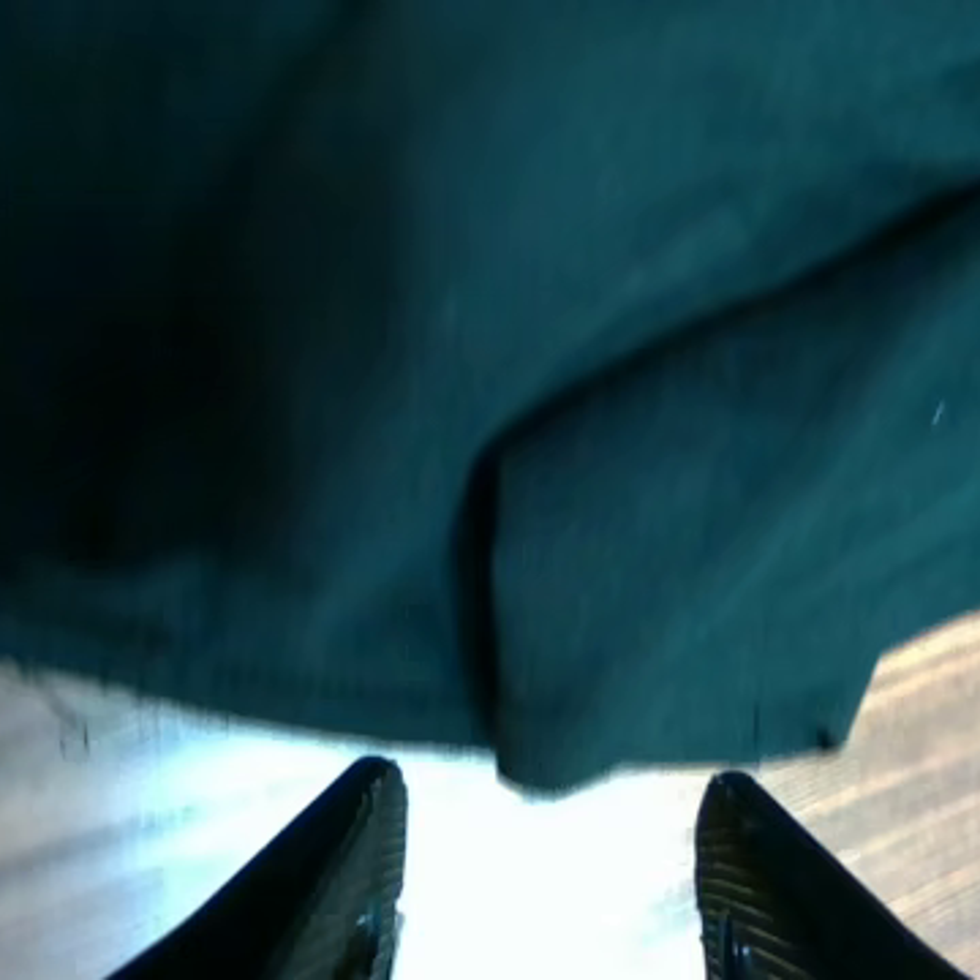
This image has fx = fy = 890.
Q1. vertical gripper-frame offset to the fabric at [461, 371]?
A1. 0.034 meters up

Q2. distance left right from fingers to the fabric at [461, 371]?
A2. 0.012 meters left

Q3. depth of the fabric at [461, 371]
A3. 0.119 meters

